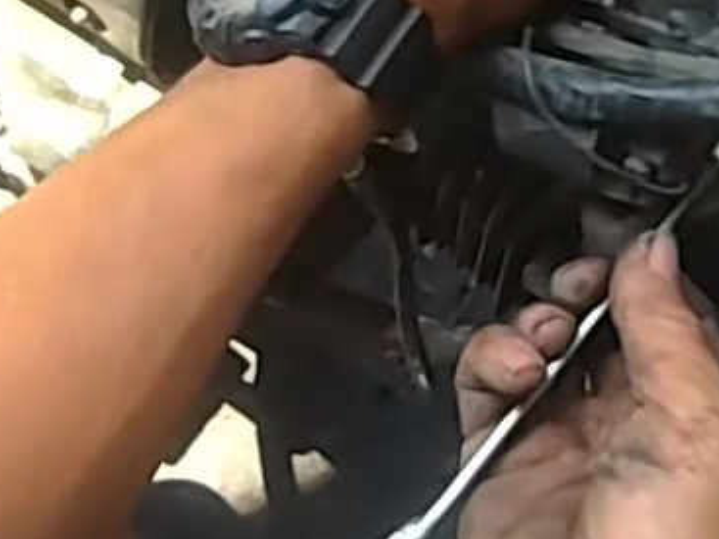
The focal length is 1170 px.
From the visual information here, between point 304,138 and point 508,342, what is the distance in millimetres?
81

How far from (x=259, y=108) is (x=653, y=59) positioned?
10.7 cm

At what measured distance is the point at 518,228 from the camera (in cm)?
44.6

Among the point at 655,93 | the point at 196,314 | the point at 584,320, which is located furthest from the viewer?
the point at 584,320

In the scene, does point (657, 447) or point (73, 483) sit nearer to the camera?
point (73, 483)

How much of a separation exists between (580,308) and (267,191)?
0.331 ft

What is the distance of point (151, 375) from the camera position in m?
0.256

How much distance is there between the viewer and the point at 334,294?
30.81 inches

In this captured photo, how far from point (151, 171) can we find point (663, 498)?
14.2 cm

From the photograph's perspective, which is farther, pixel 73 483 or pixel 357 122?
pixel 357 122

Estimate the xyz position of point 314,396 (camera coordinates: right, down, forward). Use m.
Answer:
(-0.030, 0.085, 0.782)

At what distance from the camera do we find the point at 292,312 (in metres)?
0.787

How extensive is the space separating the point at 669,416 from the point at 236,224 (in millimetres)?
115

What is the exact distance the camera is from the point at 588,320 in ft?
1.097

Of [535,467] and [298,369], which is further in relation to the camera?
[298,369]

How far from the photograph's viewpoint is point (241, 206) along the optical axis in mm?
280

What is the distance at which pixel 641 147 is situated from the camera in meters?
0.325

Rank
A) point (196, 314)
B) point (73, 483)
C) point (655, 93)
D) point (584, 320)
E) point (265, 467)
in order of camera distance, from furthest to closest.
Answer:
point (265, 467) → point (584, 320) → point (655, 93) → point (196, 314) → point (73, 483)

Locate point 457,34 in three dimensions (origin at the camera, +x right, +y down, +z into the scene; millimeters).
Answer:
(27, -65, 325)

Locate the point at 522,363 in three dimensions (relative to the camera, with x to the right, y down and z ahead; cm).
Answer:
(4.3, 2.5, 31.4)

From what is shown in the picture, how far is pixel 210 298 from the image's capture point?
27.2cm

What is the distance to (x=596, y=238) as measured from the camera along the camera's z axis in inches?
13.71

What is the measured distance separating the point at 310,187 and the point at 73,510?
10.0 cm
